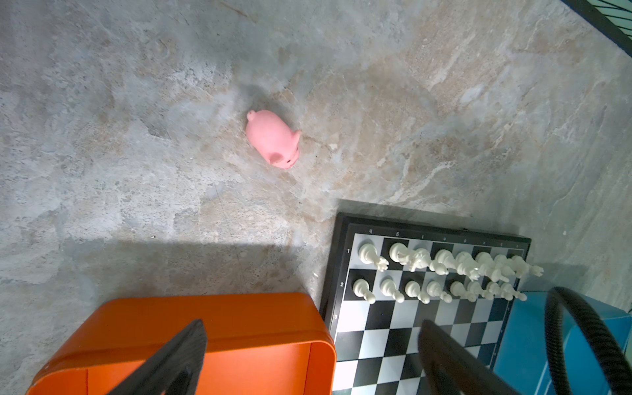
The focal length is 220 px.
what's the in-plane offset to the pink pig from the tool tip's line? Left: 1.0 in; up: 2.2 in
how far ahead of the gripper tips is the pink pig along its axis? 4.2 in
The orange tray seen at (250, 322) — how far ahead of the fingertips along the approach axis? 2.1 in
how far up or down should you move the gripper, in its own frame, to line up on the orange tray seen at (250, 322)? Down: 2.5 in
